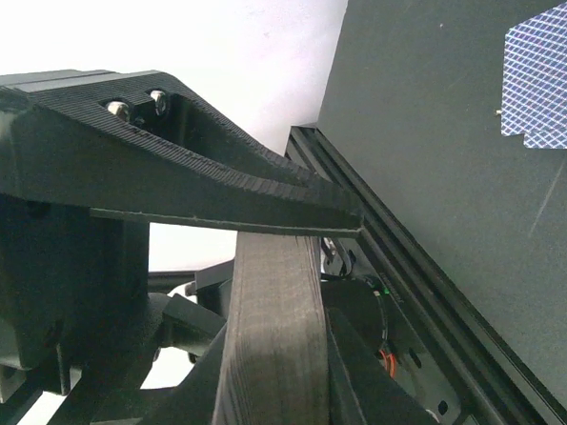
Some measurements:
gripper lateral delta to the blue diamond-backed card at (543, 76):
135 mm to the right
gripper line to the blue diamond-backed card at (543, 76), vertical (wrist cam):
45 mm up
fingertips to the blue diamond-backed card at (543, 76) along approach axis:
133 mm
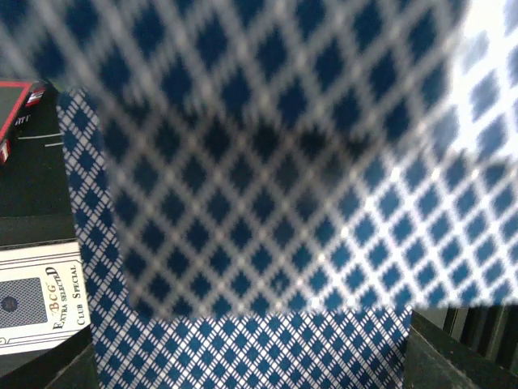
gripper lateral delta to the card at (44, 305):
133 mm to the left
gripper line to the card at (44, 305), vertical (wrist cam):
71 mm down
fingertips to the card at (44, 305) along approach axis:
70 mm
